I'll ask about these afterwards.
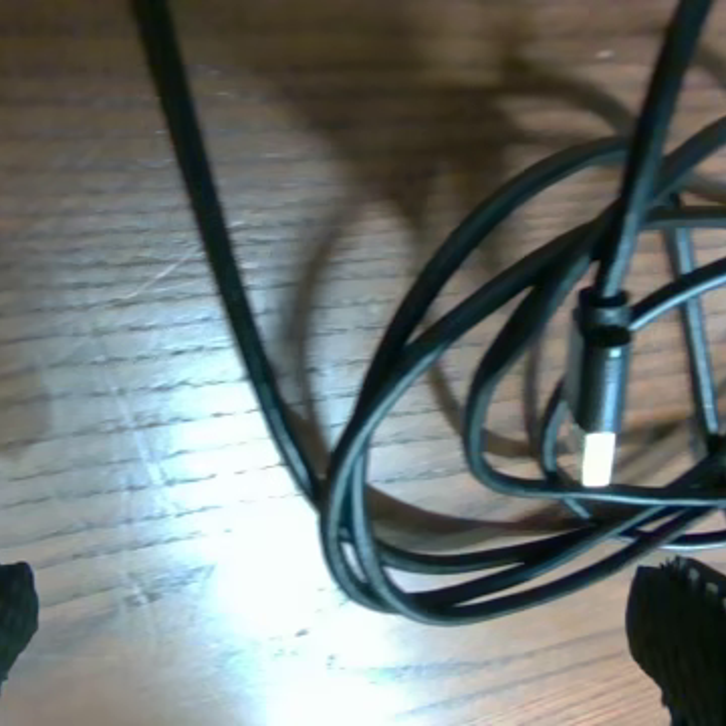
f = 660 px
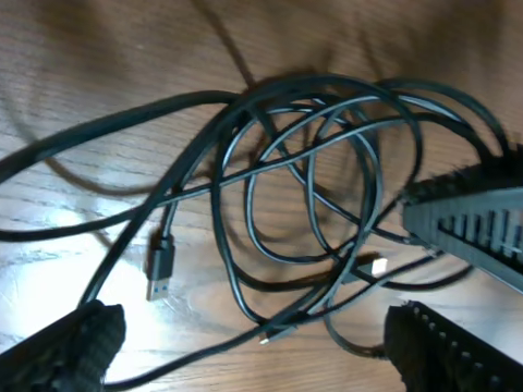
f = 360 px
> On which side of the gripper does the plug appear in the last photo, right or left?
Left.
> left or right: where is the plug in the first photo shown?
Right.
